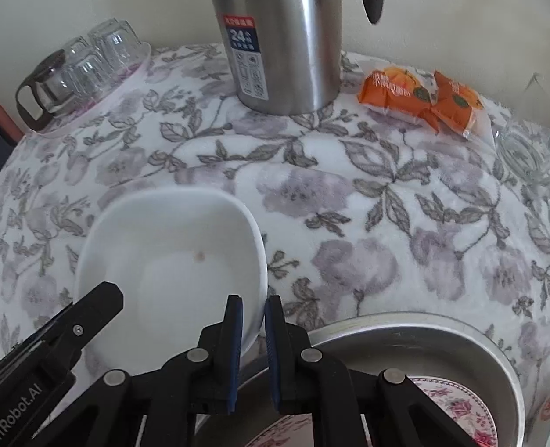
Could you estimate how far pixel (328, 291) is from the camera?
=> 7.7 in
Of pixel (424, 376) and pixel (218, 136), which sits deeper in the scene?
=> Pixel (218, 136)
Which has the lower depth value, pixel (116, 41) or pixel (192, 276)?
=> Pixel (192, 276)
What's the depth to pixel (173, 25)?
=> 15.0 in
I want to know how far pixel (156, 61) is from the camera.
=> 15.3 in
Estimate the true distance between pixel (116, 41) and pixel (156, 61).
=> 3.5 in
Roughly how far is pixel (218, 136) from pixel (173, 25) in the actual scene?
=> 13.1 in
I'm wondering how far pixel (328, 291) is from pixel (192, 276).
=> 4.0 in
